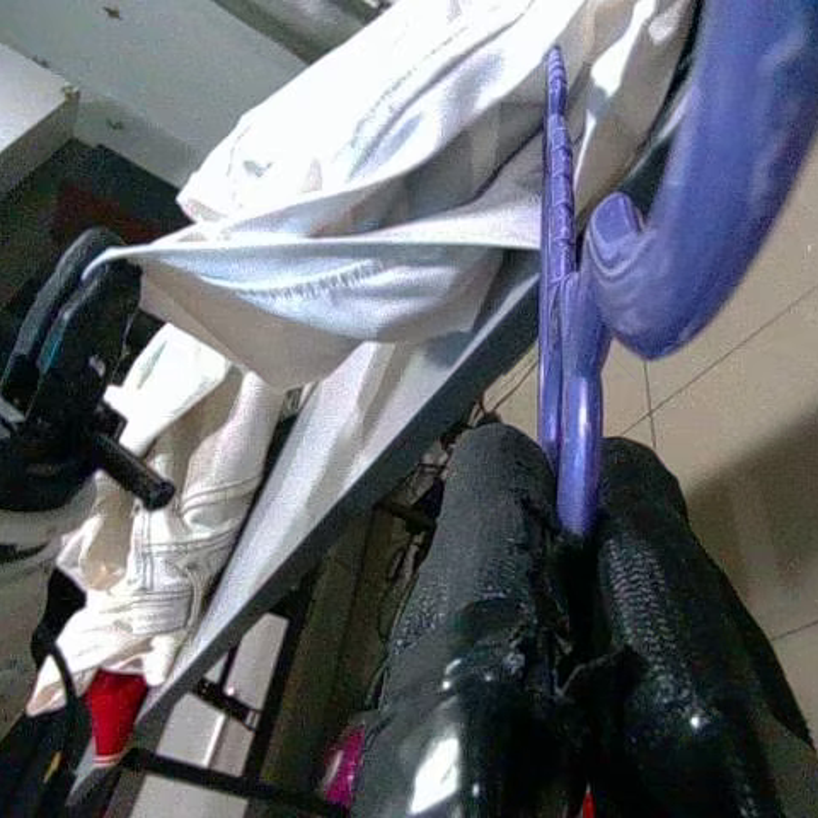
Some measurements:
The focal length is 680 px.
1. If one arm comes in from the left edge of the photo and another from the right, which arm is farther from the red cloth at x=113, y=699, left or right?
right
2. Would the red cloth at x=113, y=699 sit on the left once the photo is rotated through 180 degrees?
no
